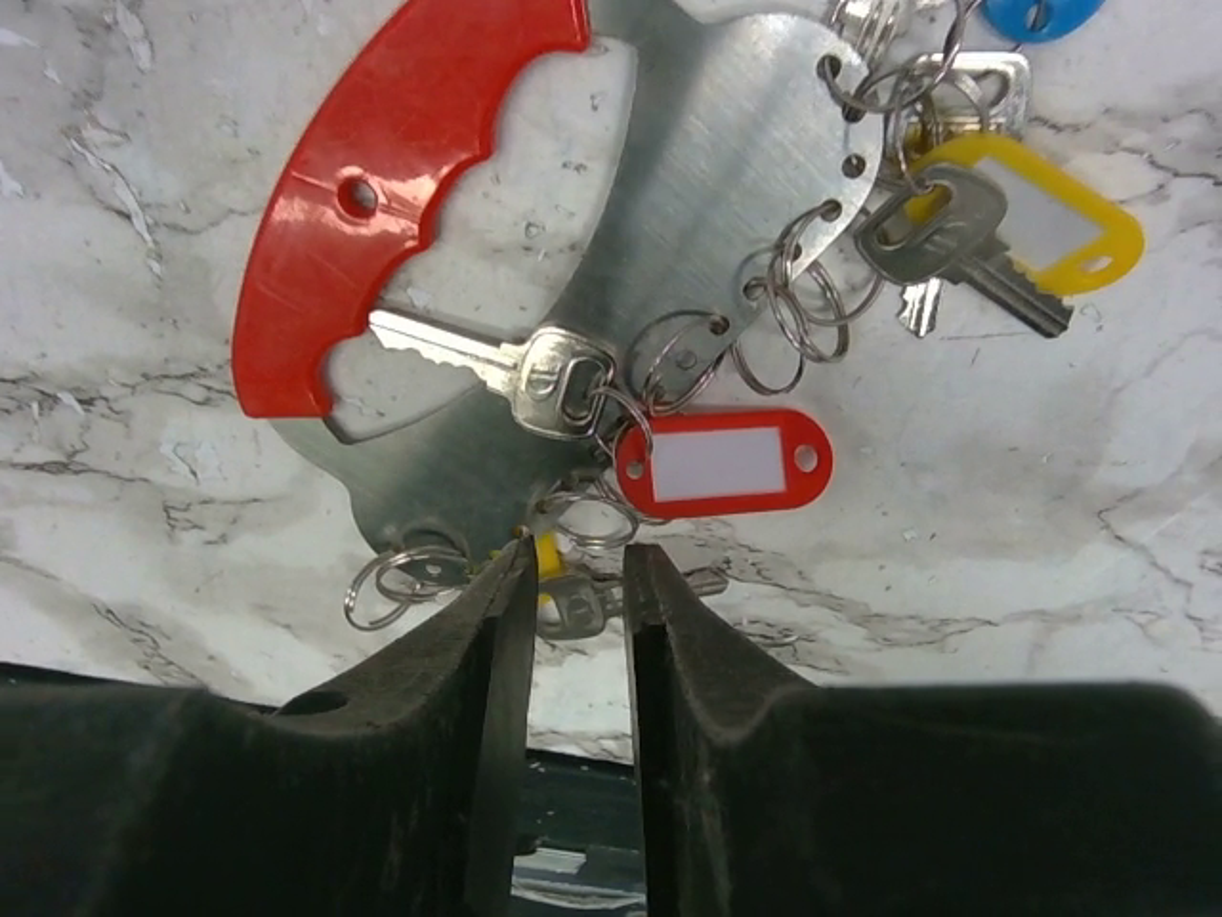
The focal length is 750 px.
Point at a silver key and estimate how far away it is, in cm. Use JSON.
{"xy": [548, 377], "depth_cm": 16.5}
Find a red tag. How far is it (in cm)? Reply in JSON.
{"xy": [718, 463], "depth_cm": 16.4}
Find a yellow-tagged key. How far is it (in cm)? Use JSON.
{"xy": [1075, 239], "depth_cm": 13.8}
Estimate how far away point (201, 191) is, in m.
0.148
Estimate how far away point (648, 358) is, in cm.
16.3
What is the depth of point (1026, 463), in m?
0.174
